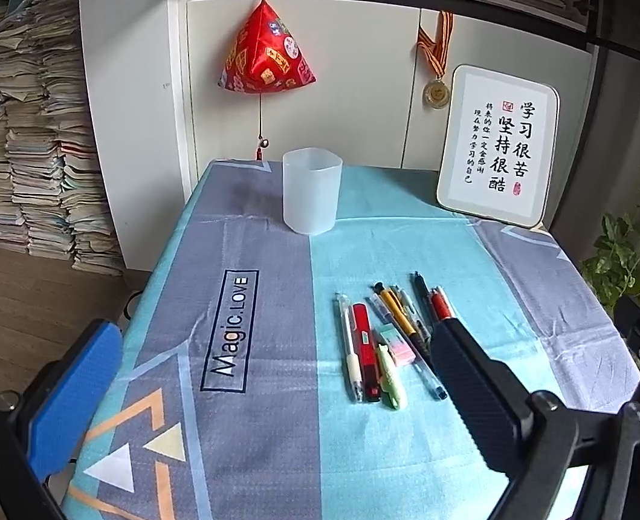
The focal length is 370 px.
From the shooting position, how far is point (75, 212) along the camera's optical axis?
0.986 metres

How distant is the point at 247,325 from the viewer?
36.2 cm

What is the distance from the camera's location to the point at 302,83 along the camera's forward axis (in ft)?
2.392

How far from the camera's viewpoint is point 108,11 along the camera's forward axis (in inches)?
22.37

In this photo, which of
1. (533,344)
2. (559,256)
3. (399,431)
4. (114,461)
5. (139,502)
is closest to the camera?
(139,502)

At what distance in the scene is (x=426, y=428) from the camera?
286 millimetres

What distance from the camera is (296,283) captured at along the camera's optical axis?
0.416m

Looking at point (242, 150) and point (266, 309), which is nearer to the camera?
point (266, 309)

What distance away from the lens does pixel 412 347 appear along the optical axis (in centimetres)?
35.1

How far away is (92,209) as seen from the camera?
3.211ft

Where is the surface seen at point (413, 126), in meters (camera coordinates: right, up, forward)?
(0.230, 0.313, 0.828)

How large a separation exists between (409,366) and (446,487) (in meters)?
0.125

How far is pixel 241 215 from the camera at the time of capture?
20.21 inches

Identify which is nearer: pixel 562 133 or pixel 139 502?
pixel 139 502

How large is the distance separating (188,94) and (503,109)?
67.7 centimetres

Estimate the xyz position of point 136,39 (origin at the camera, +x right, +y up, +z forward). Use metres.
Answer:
(-0.388, 0.467, 0.618)

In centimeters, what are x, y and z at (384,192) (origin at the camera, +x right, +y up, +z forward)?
(10.8, 10.9, 60.1)

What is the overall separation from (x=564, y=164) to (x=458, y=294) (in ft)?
2.579

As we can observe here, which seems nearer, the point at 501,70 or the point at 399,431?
the point at 399,431

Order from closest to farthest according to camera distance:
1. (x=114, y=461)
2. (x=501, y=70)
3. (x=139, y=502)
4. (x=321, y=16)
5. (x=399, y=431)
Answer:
1. (x=139, y=502)
2. (x=114, y=461)
3. (x=399, y=431)
4. (x=321, y=16)
5. (x=501, y=70)

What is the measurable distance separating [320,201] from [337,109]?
1.414ft

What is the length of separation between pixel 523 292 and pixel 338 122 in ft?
1.905

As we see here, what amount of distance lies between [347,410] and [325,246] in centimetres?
23.0
